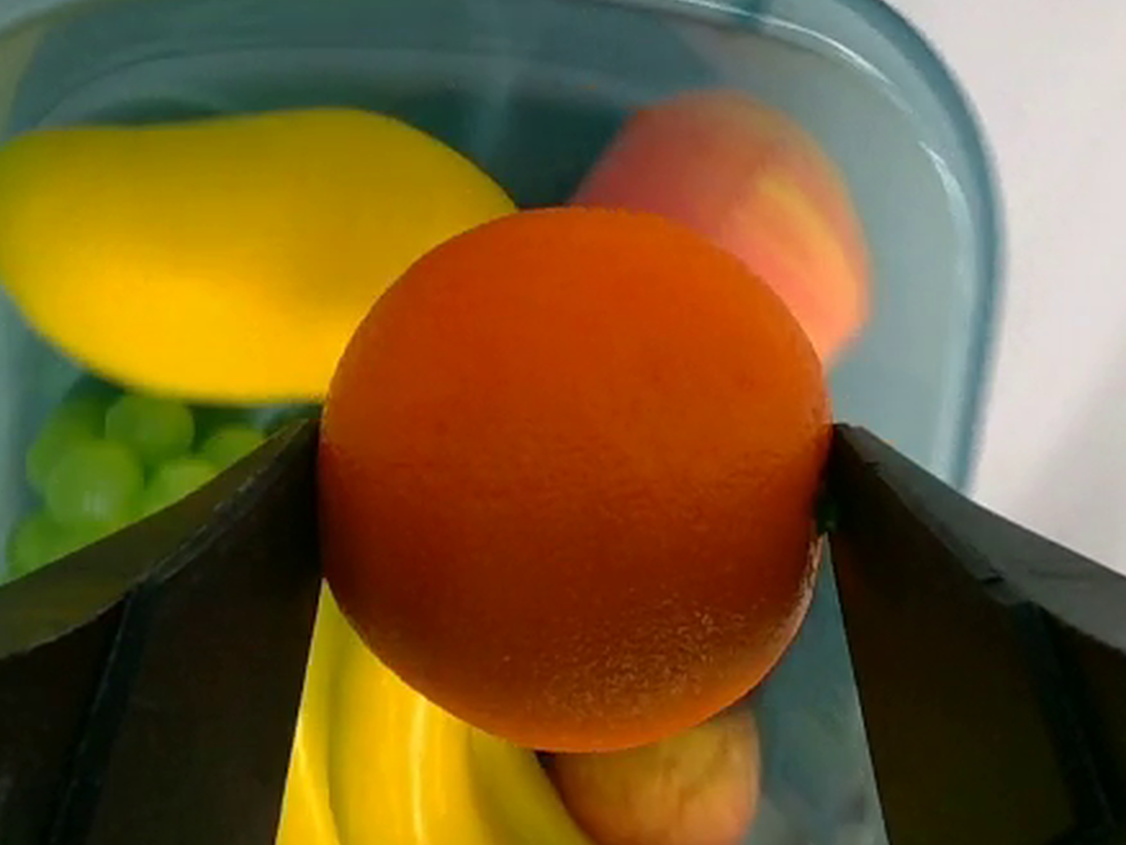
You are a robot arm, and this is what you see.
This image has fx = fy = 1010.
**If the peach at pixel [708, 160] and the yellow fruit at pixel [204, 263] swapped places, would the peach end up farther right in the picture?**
No.

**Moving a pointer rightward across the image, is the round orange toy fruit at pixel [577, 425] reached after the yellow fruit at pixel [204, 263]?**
Yes.

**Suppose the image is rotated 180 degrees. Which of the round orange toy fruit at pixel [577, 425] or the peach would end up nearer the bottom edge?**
The peach.

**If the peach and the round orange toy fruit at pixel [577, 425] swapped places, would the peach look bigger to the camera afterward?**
Yes.

